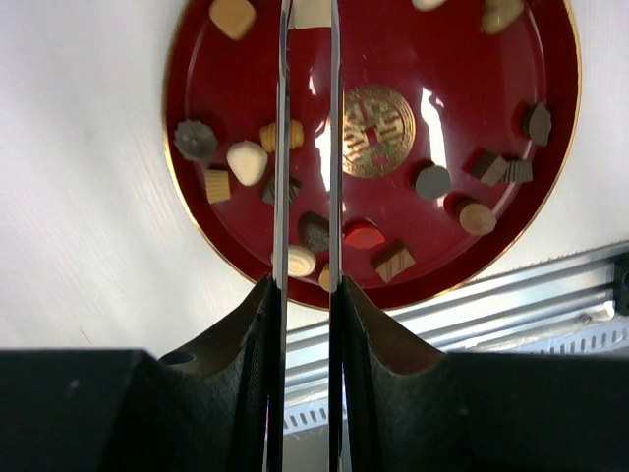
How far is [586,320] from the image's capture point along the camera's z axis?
393 mm

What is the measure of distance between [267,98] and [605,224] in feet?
1.061

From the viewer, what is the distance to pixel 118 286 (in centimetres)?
34.0

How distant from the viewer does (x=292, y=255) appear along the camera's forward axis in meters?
0.324

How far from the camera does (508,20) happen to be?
0.265 metres

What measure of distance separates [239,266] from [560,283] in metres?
0.309

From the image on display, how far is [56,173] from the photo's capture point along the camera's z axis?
11.70 inches

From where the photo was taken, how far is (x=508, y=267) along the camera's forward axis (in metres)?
0.363

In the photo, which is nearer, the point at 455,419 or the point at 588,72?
the point at 455,419

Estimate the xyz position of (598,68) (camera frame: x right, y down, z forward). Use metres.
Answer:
(0.219, -0.132, 0.296)

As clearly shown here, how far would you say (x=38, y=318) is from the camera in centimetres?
34.7

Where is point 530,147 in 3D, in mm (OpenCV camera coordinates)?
(173, -74, 309)

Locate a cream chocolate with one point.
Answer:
(313, 13)

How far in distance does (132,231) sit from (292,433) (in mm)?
277

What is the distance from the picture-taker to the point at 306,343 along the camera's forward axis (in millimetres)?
381

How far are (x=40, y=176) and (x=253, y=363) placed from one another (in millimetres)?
306

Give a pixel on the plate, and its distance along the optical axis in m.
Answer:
(443,98), 0.293 m

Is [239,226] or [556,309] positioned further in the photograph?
[556,309]
